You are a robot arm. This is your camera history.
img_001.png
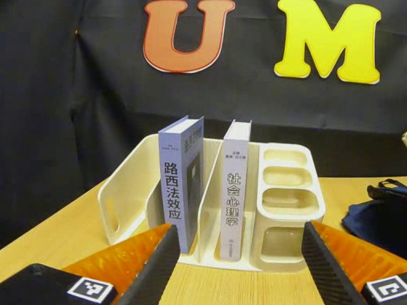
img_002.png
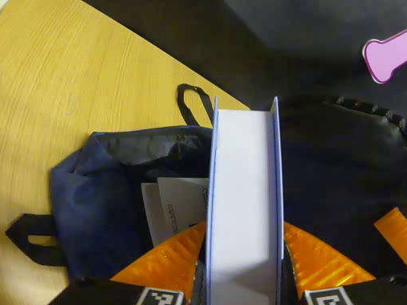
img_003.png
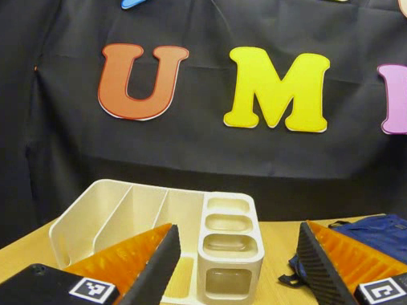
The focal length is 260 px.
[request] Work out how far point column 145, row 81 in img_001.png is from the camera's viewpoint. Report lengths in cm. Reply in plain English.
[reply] Its depth is about 75.0 cm.
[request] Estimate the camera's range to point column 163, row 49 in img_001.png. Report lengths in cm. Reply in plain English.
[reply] Roughly 71.5 cm from the viewpoint.
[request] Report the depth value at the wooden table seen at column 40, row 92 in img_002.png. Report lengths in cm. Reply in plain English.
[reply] That's 24.7 cm.
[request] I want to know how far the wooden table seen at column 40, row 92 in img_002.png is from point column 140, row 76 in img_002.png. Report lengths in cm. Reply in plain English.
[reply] The distance is about 18.5 cm.
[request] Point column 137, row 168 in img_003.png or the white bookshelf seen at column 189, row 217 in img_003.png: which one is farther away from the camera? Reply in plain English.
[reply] I think point column 137, row 168 in img_003.png.
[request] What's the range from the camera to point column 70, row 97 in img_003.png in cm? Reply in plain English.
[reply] Estimated at 74.6 cm.
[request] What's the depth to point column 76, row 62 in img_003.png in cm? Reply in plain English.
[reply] 73.7 cm.
